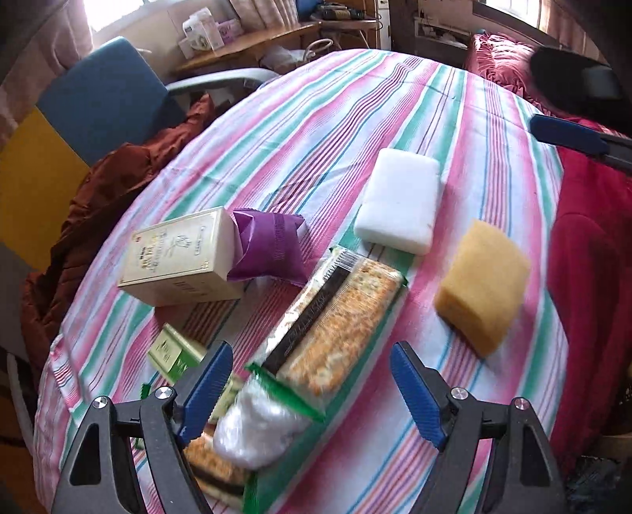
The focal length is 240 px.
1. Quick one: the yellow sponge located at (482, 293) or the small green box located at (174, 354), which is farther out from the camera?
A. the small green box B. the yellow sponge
A
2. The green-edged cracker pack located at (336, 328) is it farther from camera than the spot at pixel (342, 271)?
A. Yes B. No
B
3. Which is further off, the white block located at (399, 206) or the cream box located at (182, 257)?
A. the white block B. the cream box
A
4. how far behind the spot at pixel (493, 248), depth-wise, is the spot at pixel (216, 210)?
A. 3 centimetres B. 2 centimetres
A
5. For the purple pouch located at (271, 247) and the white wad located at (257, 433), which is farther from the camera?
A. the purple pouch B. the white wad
A
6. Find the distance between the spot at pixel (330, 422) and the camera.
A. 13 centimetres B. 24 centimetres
A
